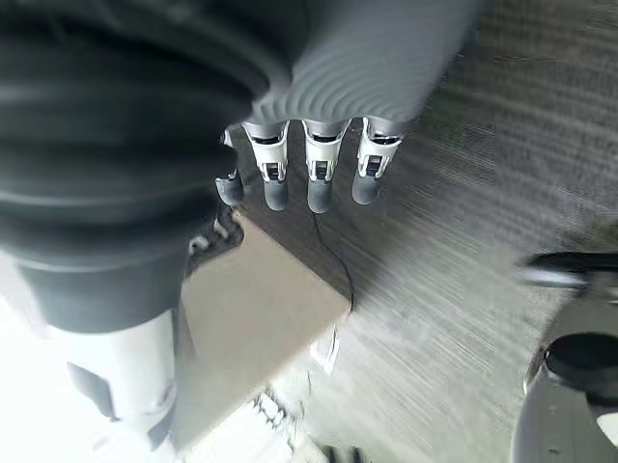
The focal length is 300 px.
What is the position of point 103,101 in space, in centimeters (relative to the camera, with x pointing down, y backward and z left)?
(-2.0, -4.2, 2.7)

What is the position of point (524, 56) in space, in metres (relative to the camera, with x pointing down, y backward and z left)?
(-0.331, -0.529, -0.398)

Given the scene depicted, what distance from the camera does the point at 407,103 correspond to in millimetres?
86

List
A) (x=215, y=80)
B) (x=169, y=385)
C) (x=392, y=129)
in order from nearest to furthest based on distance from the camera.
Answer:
(x=215, y=80) < (x=169, y=385) < (x=392, y=129)

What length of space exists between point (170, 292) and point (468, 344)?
3.295 feet

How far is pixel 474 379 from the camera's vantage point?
36.27 inches

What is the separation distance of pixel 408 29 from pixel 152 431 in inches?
5.03

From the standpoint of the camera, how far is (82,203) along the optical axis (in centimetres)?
4.6

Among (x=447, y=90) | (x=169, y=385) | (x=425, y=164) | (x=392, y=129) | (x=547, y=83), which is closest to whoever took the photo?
(x=169, y=385)

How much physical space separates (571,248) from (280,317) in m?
0.76

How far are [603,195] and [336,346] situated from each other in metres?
1.09

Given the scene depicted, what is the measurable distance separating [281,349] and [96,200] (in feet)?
3.13

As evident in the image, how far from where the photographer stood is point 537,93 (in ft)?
1.77

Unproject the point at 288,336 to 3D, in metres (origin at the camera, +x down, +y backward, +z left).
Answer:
(0.288, -0.979, 0.024)

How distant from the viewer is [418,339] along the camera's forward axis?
1.01 meters

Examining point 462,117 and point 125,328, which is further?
point 462,117

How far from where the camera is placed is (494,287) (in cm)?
74.7

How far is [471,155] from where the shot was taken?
65.4 cm

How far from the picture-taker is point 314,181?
187 mm

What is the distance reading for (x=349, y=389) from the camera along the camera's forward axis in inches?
58.46

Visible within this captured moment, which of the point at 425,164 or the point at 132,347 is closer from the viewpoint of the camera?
the point at 132,347

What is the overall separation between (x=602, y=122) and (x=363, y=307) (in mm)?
817

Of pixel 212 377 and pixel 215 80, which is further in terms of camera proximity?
pixel 212 377
